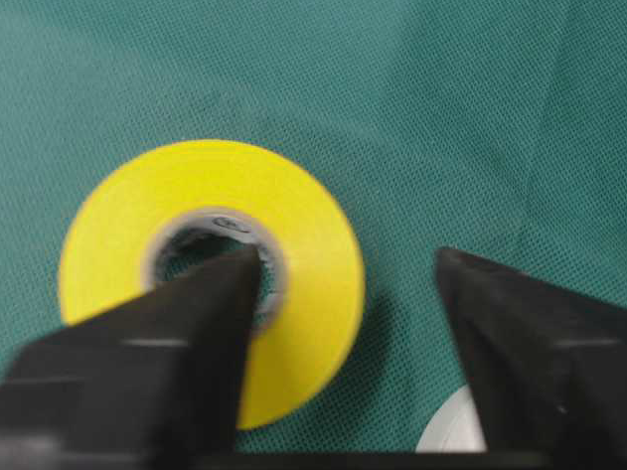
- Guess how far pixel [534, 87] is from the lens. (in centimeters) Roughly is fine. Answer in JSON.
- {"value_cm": 21}
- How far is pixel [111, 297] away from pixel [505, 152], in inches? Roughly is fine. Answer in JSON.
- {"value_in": 5}
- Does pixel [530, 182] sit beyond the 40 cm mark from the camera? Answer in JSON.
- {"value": false}
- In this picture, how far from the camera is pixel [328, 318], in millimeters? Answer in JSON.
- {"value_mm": 159}
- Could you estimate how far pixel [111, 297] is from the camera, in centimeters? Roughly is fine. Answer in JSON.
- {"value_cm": 15}
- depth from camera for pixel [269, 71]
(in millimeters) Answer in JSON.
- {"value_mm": 197}
